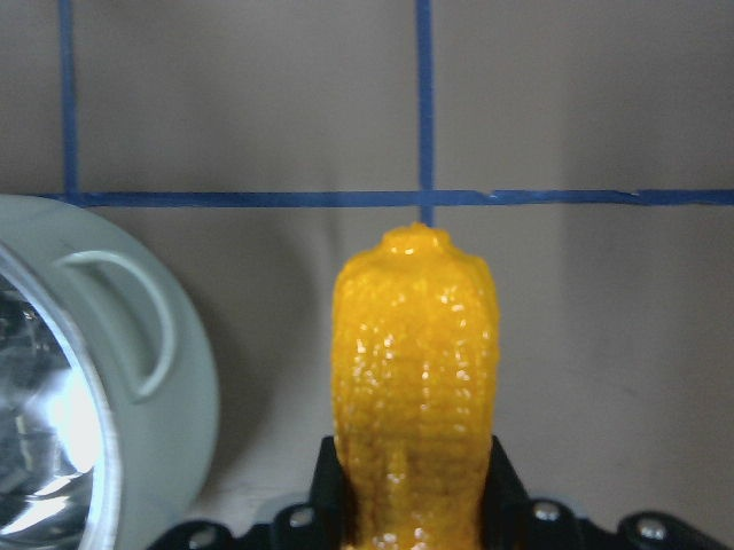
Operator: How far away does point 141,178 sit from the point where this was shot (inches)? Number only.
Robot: 13.9
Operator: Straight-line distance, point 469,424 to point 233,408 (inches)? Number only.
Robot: 10.4
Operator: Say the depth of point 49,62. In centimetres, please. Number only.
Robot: 35.3
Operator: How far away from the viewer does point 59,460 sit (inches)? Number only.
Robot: 12.5
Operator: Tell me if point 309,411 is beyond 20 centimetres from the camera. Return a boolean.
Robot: True
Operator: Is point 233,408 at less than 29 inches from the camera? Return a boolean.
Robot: True
